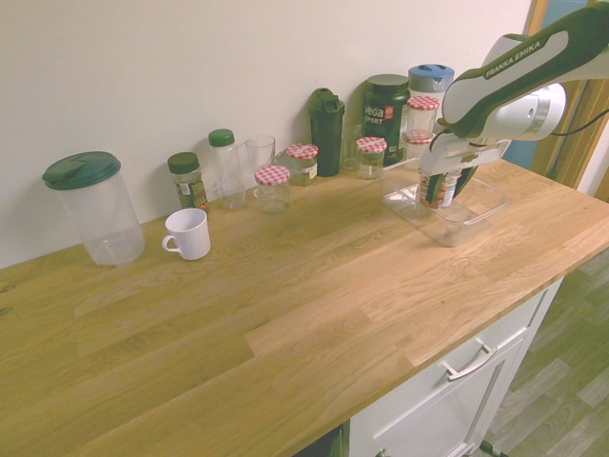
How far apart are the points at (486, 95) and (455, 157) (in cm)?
22.3
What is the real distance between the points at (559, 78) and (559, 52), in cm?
3.0
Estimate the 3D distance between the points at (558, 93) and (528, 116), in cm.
5.4
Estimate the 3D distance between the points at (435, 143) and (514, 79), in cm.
22.7
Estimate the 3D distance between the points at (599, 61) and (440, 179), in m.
0.386
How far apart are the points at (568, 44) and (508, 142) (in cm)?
37.1
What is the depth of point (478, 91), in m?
0.523
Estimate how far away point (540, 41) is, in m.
0.433
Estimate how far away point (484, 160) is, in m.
0.771
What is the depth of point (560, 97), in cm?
54.7
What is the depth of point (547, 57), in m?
0.426
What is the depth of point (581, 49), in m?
0.392
